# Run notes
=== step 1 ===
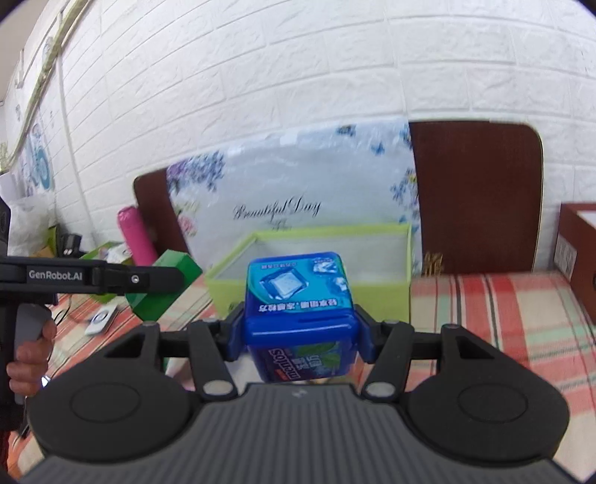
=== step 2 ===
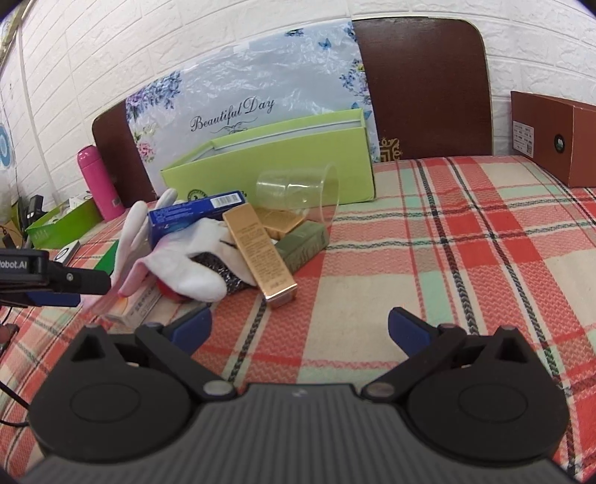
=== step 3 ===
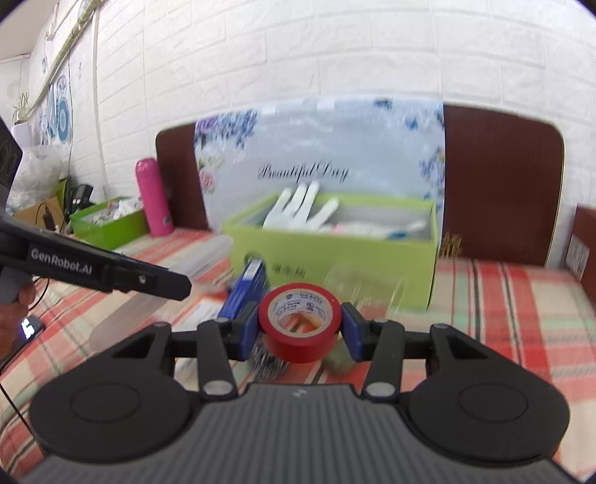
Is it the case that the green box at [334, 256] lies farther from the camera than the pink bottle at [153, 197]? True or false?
False.
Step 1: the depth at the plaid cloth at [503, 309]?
Roughly 290 mm.
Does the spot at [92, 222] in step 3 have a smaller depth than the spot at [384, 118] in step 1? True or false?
False.
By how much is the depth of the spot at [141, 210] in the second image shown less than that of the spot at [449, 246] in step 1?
160 mm.
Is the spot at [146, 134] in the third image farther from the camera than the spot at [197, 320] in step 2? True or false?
True.
